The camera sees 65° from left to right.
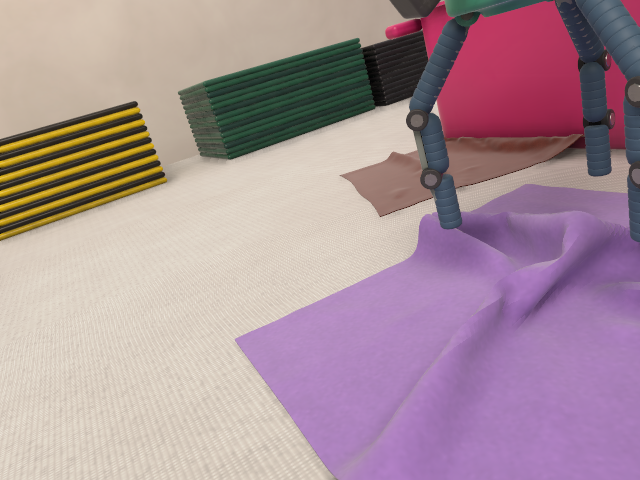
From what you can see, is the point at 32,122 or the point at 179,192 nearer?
the point at 179,192

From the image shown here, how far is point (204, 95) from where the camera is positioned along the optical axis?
1.409m

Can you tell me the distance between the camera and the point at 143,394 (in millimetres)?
375

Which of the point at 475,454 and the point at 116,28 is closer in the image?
the point at 475,454

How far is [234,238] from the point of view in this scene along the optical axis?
0.693 metres

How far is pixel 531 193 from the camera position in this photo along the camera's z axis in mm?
540

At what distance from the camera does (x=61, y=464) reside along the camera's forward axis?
32.3 cm

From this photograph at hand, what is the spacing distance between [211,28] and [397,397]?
217.6 cm

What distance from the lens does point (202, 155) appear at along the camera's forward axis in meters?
1.700

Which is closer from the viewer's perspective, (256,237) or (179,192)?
(256,237)

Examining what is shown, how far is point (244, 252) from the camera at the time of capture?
2.046 ft

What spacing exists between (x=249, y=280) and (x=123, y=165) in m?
0.933

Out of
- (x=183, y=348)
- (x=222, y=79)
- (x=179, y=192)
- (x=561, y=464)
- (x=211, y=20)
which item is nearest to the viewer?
(x=561, y=464)

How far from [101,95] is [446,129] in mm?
1644

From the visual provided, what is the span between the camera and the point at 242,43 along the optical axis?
223.1 cm

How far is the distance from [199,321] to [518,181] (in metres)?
0.391

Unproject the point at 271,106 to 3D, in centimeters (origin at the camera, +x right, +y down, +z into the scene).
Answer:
(-14.1, -38.8, 147.1)

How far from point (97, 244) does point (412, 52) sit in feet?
3.879

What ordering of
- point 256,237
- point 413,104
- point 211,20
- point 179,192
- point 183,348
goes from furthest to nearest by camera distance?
point 211,20, point 179,192, point 256,237, point 183,348, point 413,104

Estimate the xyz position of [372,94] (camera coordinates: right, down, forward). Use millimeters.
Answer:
(173, -480, 1668)

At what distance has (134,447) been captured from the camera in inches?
12.53

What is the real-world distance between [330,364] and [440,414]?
10.4 cm

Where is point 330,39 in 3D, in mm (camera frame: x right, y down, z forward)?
(50, -957, 2416)
